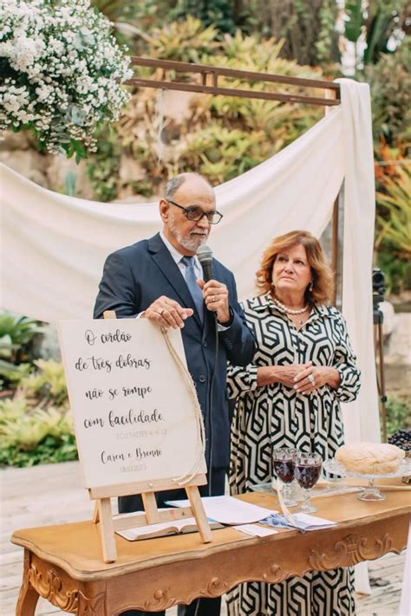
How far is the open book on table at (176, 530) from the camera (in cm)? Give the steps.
Edges: (119, 536), (216, 522)
Real size ≈ 25.3 cm
Size in pixels = √((216 − 119)² + (536 − 522)²) = 98 px
Focal length ≈ 830 px
Distance from the camera = focal length × real size ÷ size in pixels = 830 × 25.3 ÷ 98 = 214.3 cm
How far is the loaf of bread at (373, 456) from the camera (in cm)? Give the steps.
Edges: (335, 456), (404, 459)
Real size ≈ 20.7 cm
Size in pixels = √((404 − 335)² + (459 − 456)²) = 69 px
Distance from the camera = focal length × real size ÷ size in pixels = 830 × 20.7 ÷ 69 = 249.0 cm
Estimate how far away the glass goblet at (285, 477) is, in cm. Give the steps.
Edges: (288, 447), (286, 506)
Real size ≈ 16.4 cm
Size in pixels = √((288 − 286)² + (506 − 447)²) = 59 px
Distance from the camera = focal length × real size ÷ size in pixels = 830 × 16.4 ÷ 59 = 230.7 cm
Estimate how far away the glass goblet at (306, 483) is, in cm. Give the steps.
Edges: (310, 453), (305, 512)
Real size ≈ 16.5 cm
Size in pixels = √((310 − 305)² + (512 − 453)²) = 59 px
Distance from the camera = focal length × real size ÷ size in pixels = 830 × 16.5 ÷ 59 = 232.1 cm
